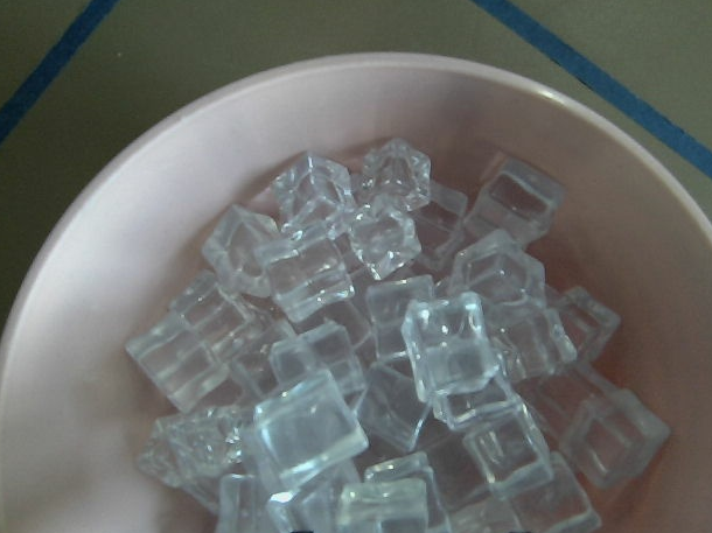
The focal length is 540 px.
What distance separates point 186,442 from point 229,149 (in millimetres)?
97

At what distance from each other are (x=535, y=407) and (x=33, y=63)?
0.822ft

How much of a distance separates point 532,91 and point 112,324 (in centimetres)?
14.2

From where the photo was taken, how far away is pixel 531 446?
6.63 inches

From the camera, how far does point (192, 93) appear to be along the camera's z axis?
0.783 feet

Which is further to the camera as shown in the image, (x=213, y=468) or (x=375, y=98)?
(x=213, y=468)

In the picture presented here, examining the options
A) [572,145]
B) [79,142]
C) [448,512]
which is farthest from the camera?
[79,142]

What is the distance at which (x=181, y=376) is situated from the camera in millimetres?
181

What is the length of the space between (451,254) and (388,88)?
2.43 inches

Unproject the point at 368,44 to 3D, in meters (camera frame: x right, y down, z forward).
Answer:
(0.005, -0.099, 0.241)

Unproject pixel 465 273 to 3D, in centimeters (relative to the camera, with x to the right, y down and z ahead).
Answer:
(3.6, 0.2, 17.9)

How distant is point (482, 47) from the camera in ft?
0.790

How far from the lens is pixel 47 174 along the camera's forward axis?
23.6 centimetres

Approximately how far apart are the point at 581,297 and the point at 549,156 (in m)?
0.057

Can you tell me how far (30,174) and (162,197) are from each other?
11.6cm

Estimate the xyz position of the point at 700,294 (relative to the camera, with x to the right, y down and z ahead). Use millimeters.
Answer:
(96, 8, 148)

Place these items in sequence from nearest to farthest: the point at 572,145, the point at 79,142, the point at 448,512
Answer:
the point at 572,145 → the point at 448,512 → the point at 79,142

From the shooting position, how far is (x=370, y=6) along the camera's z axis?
24.2cm

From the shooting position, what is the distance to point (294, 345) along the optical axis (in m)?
0.172

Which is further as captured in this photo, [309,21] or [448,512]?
[309,21]

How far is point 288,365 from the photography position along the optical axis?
170mm

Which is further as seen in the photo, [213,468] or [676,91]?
[676,91]

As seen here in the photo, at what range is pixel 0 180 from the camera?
23.5cm
